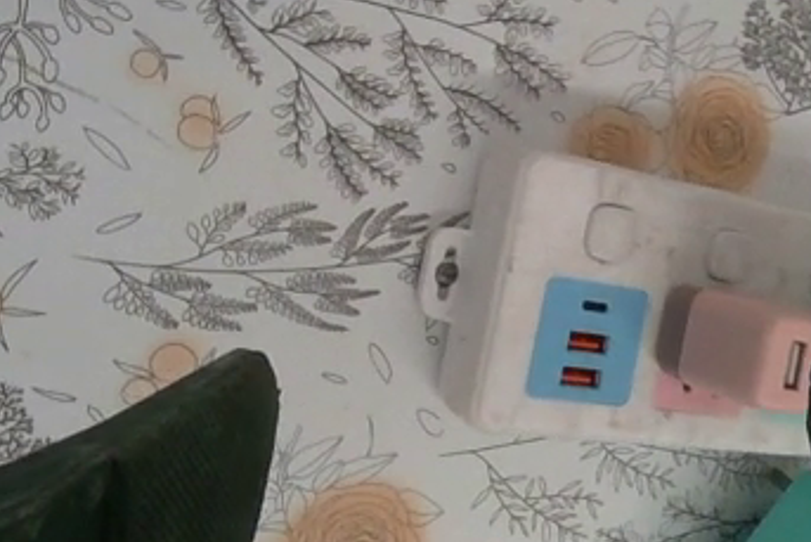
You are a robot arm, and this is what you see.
Which is safer from a crop that removes the bottom part of the photo, the power strip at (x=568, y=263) or the pink plug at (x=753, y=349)?
Options: the pink plug | the power strip
Answer: the power strip
If the camera rolled a half turn around its lens axis, which side of the image would the power strip be on, right or left?
Options: right | left
Answer: left
As seen from the camera, a string stretched from the pink plug to the gripper would run in which direction, right or left?
Options: right | left
Answer: left
If the image were displayed upside down on a monitor, which of the pink plug or the power strip would a viewer see further up the screen?
Options: the pink plug | the power strip
Answer: the pink plug
To move the power strip away from the middle of the image, do I slide it right or left?
Options: left | right
Answer: right
